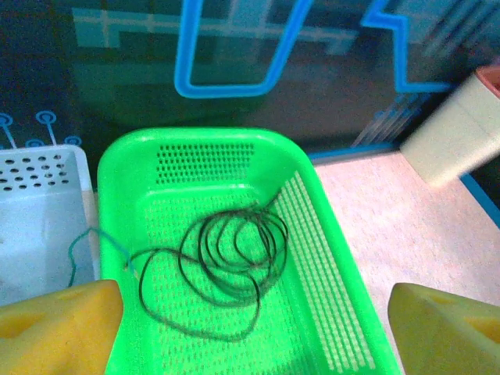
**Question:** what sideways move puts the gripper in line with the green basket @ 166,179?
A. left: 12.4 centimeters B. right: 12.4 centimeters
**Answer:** A

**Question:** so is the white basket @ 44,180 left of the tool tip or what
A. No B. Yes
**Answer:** B

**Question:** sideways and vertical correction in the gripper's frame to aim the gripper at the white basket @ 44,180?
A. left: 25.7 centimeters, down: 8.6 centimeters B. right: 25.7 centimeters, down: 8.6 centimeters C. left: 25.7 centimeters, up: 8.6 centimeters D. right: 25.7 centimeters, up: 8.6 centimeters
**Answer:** A

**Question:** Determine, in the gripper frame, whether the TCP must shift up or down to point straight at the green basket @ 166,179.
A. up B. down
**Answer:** B

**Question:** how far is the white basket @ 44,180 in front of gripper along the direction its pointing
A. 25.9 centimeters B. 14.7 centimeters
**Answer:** A

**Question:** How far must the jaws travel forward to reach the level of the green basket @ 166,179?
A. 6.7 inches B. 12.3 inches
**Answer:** B

